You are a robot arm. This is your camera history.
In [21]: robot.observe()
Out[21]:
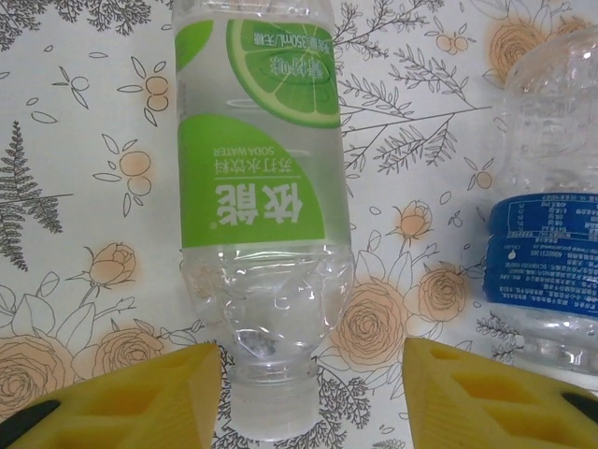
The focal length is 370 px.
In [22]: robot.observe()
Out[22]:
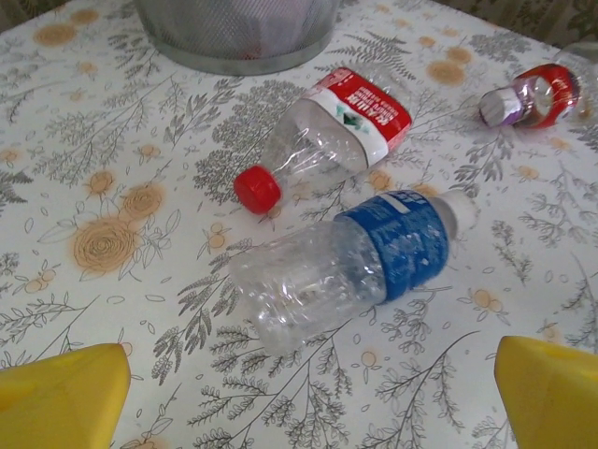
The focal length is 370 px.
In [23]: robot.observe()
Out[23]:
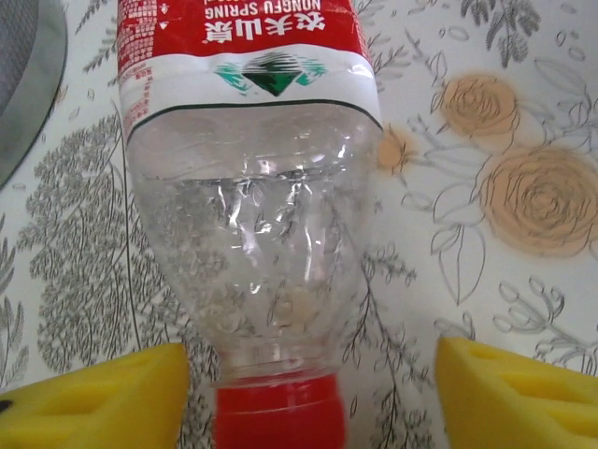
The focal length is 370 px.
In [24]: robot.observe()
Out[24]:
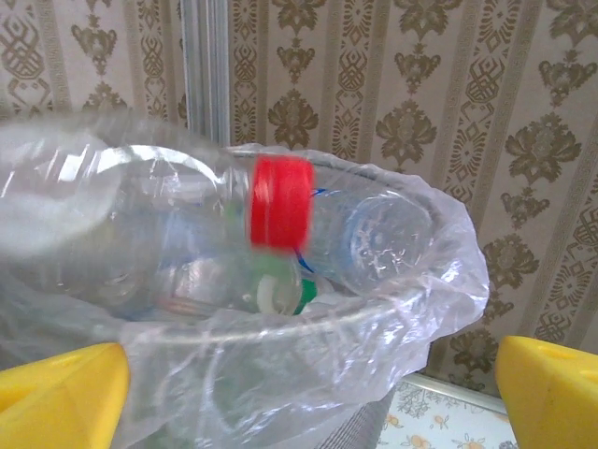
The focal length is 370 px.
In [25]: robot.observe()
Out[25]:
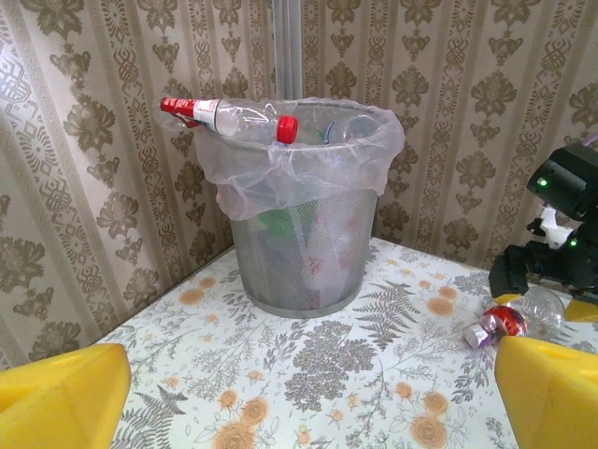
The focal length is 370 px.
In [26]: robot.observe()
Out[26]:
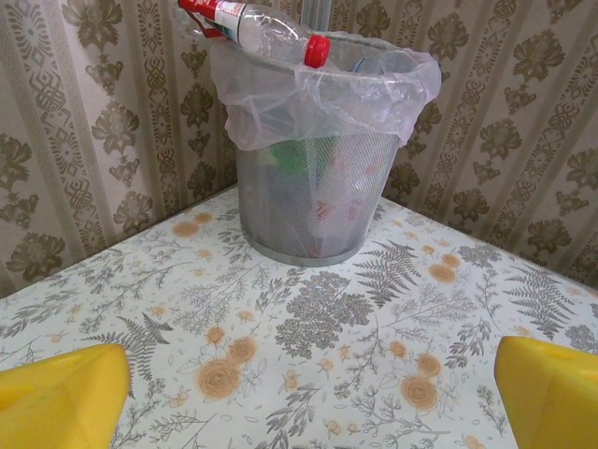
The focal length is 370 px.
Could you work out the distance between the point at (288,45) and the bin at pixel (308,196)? Approx. 0.176 metres.
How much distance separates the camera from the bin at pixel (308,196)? Approx. 0.465 metres.
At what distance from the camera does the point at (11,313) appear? Approx. 0.422 metres.
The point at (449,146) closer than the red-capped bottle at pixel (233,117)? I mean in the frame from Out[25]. No.
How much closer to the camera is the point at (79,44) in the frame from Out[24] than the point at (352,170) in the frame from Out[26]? 0.129 metres.
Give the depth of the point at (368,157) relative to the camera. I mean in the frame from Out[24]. Approx. 0.445 metres.
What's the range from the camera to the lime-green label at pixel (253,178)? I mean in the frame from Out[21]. Approx. 0.110 metres.
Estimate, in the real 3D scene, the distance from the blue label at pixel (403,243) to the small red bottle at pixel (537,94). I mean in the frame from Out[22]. Approx. 0.225 metres.
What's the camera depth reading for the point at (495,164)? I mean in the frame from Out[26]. Approx. 0.649 metres.
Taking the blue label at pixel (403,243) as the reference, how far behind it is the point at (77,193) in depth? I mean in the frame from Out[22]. Approx. 0.078 metres.
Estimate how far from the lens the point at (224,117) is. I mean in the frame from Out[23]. Approx. 0.095 metres.
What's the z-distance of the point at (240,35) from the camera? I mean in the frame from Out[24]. Approx. 0.447 metres.
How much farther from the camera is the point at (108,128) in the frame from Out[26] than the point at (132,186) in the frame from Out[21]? 0.322 metres.
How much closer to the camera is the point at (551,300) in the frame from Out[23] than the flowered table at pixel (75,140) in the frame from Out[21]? 0.046 metres.
